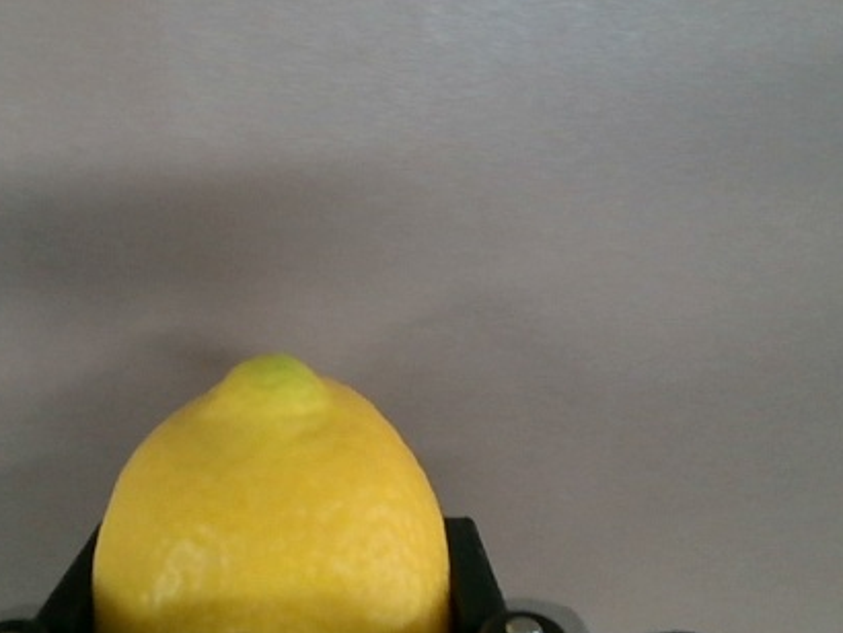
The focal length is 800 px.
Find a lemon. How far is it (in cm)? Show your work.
Pixel: (272, 570)
Edges: (97, 554), (447, 554)
Apparent span = 447 - 97 = 350 px
Actual span: about 5.6 cm
Depth = focal length * actual span / apparent span = 800 * 5.6 / 350 = 12.8 cm
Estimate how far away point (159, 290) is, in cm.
19.4
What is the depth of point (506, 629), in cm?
11.3
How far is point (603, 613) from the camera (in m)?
0.216
